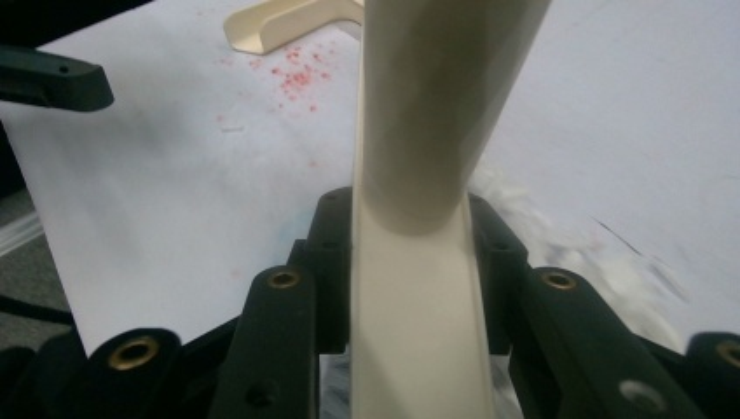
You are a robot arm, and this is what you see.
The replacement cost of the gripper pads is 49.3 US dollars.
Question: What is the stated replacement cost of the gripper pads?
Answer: The stated replacement cost of the gripper pads is 49.3 US dollars.

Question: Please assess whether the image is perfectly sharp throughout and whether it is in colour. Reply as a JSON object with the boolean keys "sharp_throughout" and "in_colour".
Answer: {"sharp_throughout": false, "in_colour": true}

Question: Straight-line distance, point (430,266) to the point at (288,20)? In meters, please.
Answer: approximately 0.243 m

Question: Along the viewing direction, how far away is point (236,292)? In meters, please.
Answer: approximately 0.169 m

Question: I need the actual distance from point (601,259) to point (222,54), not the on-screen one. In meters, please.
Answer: approximately 0.271 m

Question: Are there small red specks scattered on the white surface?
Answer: Yes, small red specks are scattered on the white surface.

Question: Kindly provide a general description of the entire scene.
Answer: A dark gripper with brass-coloured fittings holds a cream-coloured object above a white surface. Red specks lie on the surface near another cream-coloured item, and a blurred, white, fibrous-looking material is visible to the right of the gripper.

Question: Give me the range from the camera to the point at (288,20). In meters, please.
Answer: approximately 0.265 m

